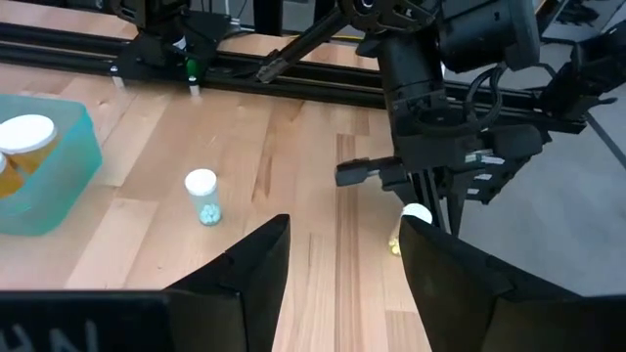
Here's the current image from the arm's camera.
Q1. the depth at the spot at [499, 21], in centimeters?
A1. 23.1

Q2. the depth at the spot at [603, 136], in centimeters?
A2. 208.2

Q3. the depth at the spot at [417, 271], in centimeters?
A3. 8.9

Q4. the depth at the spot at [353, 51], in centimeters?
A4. 59.5

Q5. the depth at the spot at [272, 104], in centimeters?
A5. 46.5

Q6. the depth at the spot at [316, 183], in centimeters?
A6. 37.9

